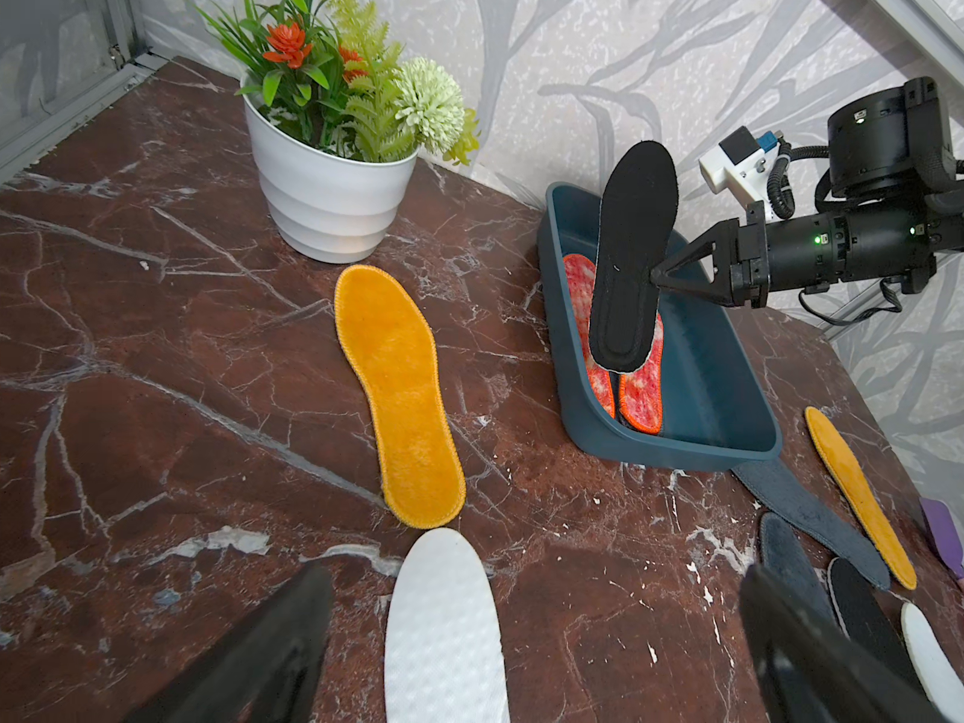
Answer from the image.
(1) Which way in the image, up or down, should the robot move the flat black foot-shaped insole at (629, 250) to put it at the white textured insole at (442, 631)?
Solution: Down
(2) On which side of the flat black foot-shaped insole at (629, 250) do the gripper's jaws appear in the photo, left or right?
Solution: Left
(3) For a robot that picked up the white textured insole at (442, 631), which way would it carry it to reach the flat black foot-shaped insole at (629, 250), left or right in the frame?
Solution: Right
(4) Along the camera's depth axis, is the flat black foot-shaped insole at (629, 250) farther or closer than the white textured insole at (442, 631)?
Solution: Farther
